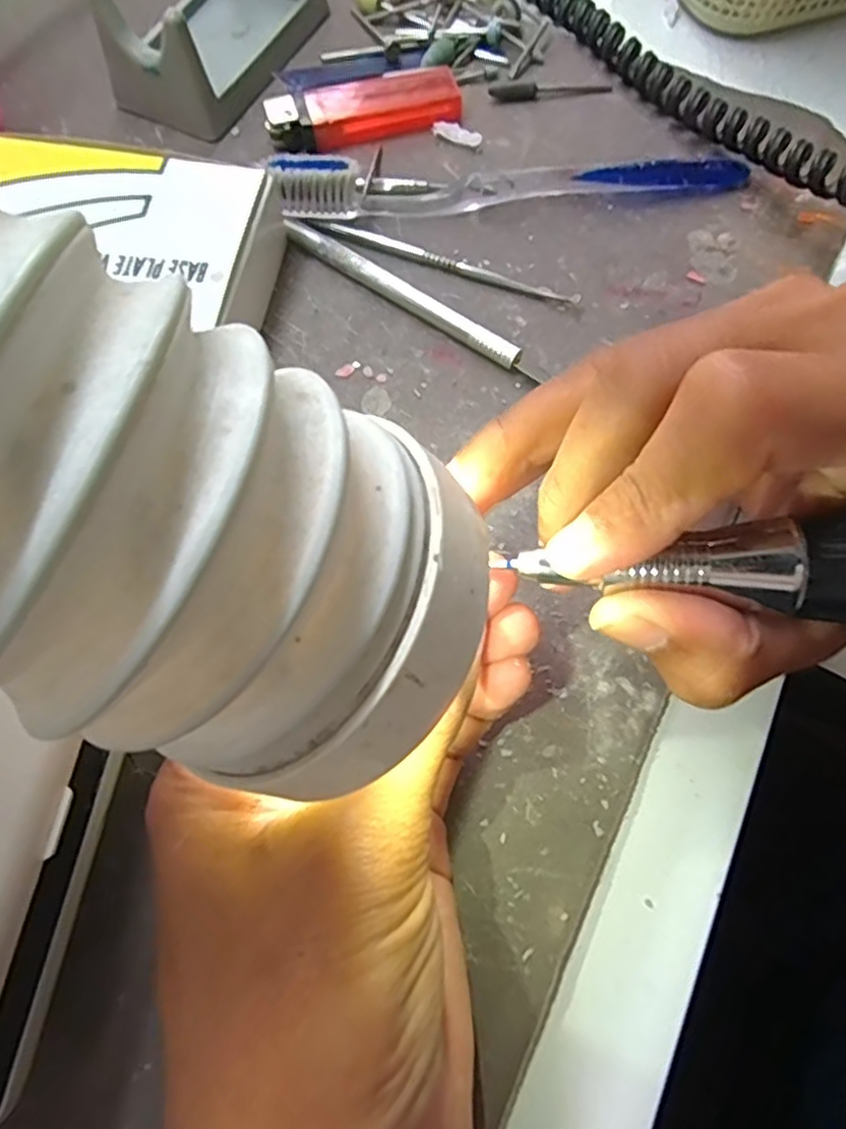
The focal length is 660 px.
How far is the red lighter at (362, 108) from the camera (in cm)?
26.9
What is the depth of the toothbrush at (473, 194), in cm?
24.9
